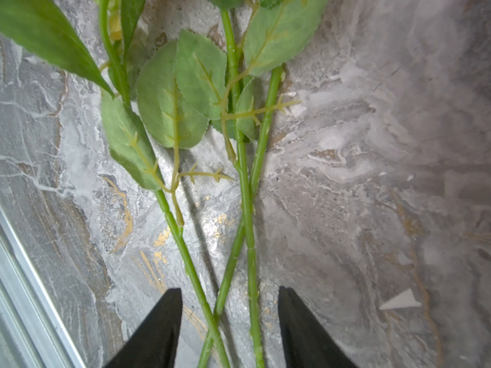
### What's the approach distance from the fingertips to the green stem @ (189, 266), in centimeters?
2.4 cm

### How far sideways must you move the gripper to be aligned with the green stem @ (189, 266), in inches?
Left by 1.0 in

